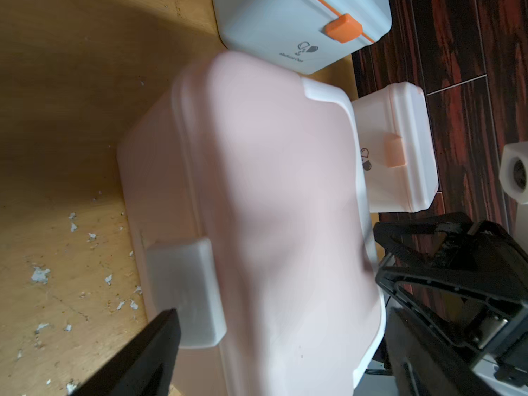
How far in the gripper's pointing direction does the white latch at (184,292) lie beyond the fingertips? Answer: 0.7 inches
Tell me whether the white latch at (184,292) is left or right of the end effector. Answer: Left
